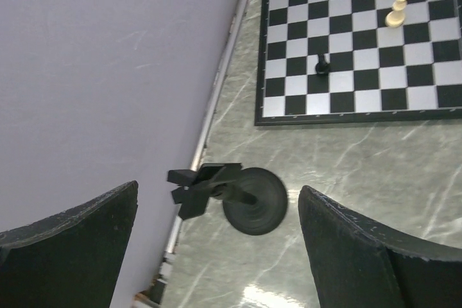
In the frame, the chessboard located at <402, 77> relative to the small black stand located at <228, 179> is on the right.
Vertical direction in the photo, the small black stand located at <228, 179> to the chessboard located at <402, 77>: up.
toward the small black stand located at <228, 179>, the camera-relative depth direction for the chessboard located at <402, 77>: closer
